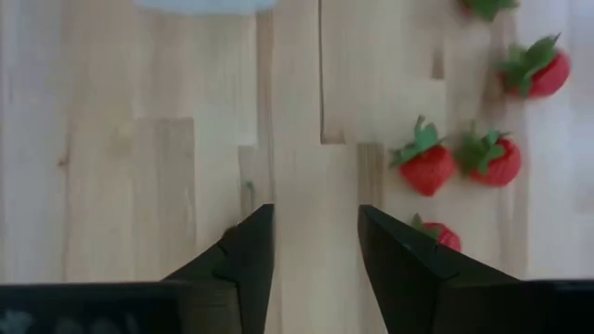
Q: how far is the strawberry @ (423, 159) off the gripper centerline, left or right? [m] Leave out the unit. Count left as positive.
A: -0.067
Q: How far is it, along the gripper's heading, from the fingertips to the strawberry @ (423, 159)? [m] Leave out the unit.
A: 0.079
